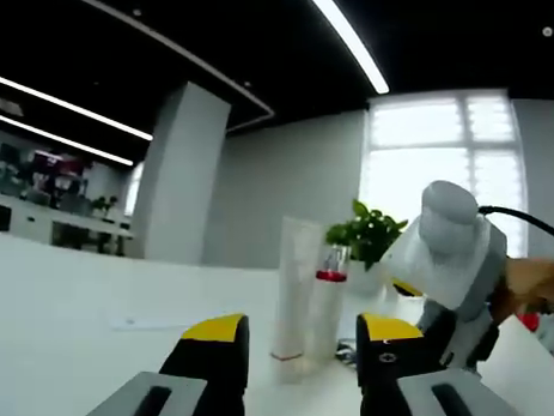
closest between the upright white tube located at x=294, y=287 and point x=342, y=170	The upright white tube located at x=294, y=287
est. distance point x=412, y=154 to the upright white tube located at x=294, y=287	8 ft
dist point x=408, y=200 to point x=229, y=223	8 ft
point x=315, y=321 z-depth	1 ft
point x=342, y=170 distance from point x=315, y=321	8 ft
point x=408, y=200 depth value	7 ft
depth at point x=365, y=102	9 ft
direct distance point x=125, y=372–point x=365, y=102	10 ft
